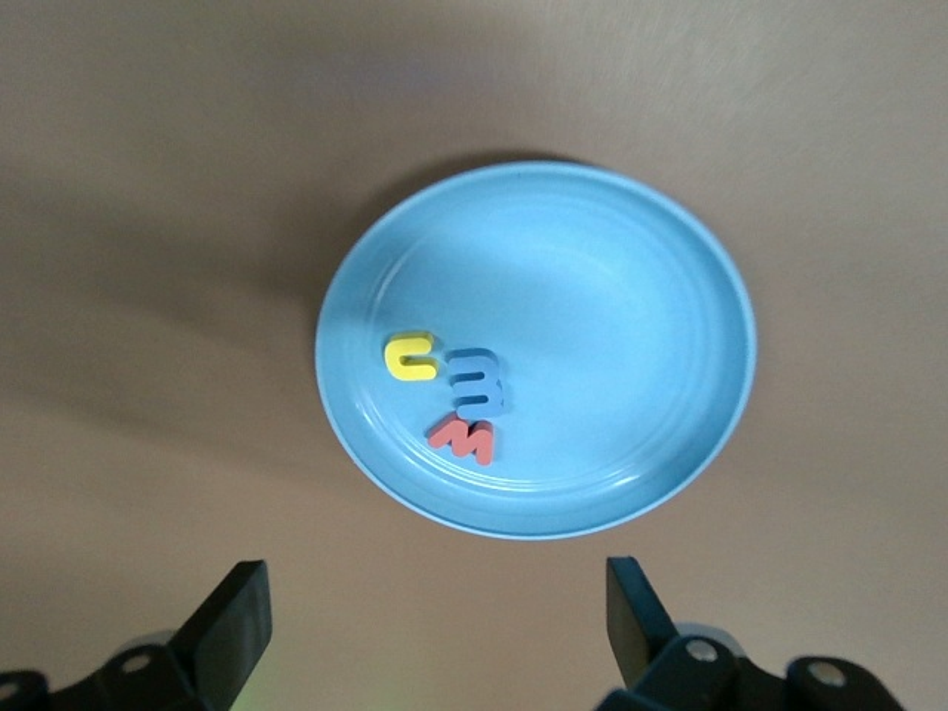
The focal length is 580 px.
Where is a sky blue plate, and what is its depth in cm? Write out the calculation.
Pixel: (622, 296)
Opposite edges: (316, 351), (756, 351)
Span in pixels = 756 - 316 = 440 px
True span ≈ 19.5 cm
Distance from the camera = focal length * true span / span in pixels = 580 * 19.5 / 440 = 25.7 cm
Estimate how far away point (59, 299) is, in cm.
28.0
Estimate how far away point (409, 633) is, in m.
0.391
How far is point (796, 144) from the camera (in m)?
0.229
